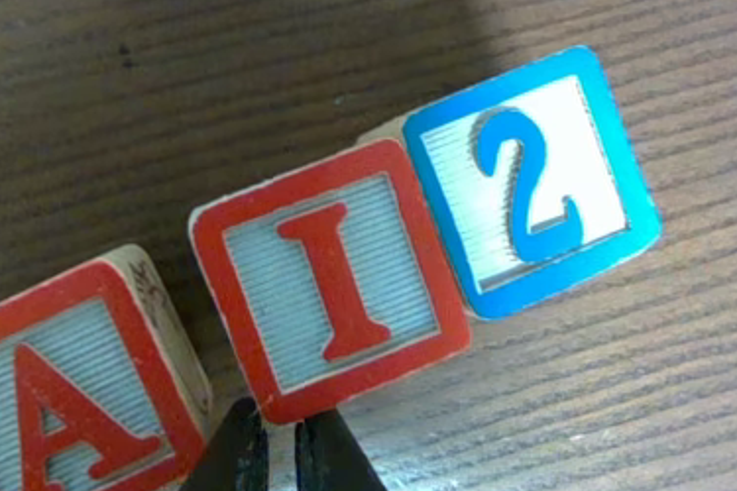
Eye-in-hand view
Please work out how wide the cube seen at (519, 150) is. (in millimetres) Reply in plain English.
It's about 29mm across.
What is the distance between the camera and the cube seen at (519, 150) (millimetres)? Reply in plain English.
Approximately 85mm.
